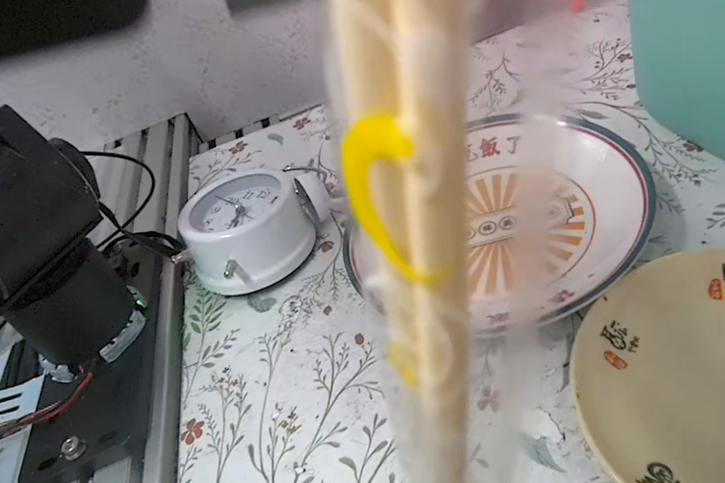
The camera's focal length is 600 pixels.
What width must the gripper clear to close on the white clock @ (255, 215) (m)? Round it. 0.10 m.
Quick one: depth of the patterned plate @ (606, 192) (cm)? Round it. 39 cm.
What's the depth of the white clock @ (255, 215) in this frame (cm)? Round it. 42 cm.
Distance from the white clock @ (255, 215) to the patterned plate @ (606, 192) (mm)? 240 mm.
